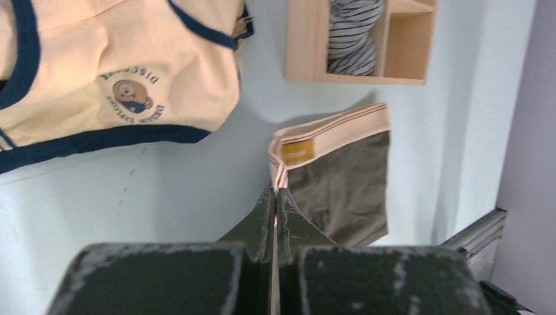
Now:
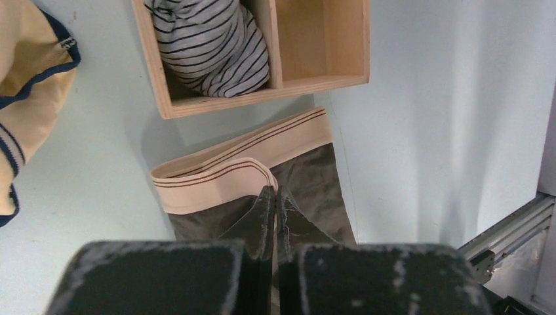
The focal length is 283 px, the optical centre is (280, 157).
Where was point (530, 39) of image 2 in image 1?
[498, 84]
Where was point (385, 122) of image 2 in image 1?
[411, 125]
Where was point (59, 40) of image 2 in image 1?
[243, 16]
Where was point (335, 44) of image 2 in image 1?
[398, 58]
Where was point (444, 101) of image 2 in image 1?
[446, 117]
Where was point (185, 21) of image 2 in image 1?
[344, 18]
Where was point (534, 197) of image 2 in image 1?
[492, 209]
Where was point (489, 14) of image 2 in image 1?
[477, 60]
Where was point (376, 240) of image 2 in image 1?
[392, 222]
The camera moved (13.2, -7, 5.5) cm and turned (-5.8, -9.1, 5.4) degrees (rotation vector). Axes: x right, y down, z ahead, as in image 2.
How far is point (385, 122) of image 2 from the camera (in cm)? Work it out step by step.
Same point in image 1: (411, 125)
Lens distortion: small
With the camera's turn undone = (411, 125) rotated by (5.8, 9.1, -5.4) degrees = (468, 75)
Parallax in x = 468 − 385 = 83 px
Pixels from centre = 468 − 280 = 188 px
Depth = (focal length × move right − pixels from centre × move ahead) / parallax = (283 × 13.2 − 188 × 5.5) / 83 = (3735.6 − 1034) / 83 = 2701.6 / 83 = 32.5 cm
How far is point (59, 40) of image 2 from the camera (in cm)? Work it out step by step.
Same point in image 1: (243, 16)
Lens distortion: small
With the camera's turn undone = (243, 16) rotated by (5.8, 9.1, -5.4) degrees = (272, -18)
Parallax in x = 272 − 59 = 213 px
Pixels from centre = 272 − 280 = -8 px
Depth = (focal length × move right − pixels from centre × move ahead) / parallax = (283 × 13.2 − (-8) × 5.5) / 213 = (3735.6 − (-44)) / 213 = 3779.6 / 213 = 17.7 cm
